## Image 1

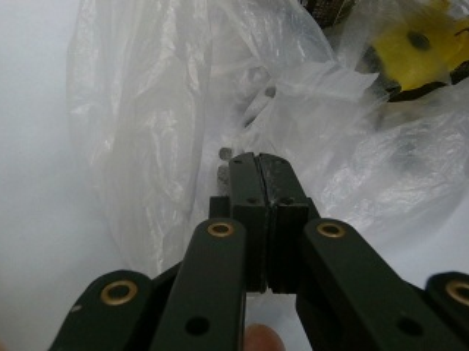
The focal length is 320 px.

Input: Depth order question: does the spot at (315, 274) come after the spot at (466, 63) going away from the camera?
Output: No
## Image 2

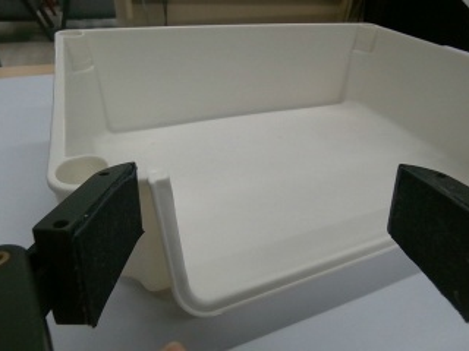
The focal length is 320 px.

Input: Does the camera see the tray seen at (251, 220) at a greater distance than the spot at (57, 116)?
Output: Yes
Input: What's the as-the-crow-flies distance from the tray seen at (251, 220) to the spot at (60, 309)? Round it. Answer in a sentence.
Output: The distance from the tray seen at (251, 220) to the spot at (60, 309) is 14 centimetres.
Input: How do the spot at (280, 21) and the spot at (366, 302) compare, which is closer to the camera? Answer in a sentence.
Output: In the depth comparison of the spot at (280, 21) and the spot at (366, 302), the closer one is the spot at (366, 302).
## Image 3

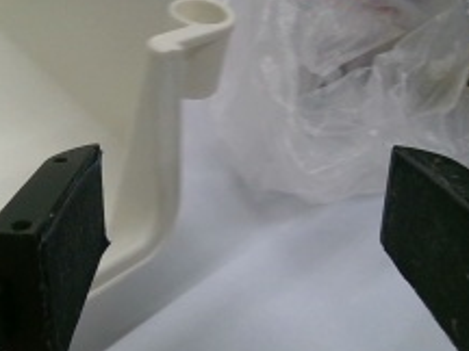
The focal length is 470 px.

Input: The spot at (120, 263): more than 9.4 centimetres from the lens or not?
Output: Yes
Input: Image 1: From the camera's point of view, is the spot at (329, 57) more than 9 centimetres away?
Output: Yes
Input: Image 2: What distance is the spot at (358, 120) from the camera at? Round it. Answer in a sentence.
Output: The spot at (358, 120) lies at roughly 32 centimetres from the camera.
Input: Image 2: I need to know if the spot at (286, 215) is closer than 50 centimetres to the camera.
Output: Yes
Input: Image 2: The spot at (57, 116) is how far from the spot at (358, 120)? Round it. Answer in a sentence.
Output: Measured point to point, the spot at (358, 120) and the spot at (57, 116) are 29 centimetres apart.
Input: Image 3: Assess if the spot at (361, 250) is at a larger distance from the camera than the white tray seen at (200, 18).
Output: Yes
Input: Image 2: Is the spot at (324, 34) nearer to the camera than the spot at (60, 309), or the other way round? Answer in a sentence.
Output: Out of the spot at (60, 309) and the spot at (324, 34), closest to the camera is the spot at (60, 309).
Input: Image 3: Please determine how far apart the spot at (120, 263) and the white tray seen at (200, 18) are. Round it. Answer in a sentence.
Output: A straight line from the spot at (120, 263) to the white tray seen at (200, 18) would be 7 centimetres long.
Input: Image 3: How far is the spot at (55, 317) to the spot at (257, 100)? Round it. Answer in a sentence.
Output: From the spot at (55, 317) to the spot at (257, 100) it is 13 centimetres.
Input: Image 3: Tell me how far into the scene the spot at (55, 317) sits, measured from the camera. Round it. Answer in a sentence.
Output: Measured from the camera, the spot at (55, 317) is 7 centimetres away.
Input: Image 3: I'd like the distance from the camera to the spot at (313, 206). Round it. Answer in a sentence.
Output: In camera coordinates, the spot at (313, 206) has a depth of 20 centimetres.
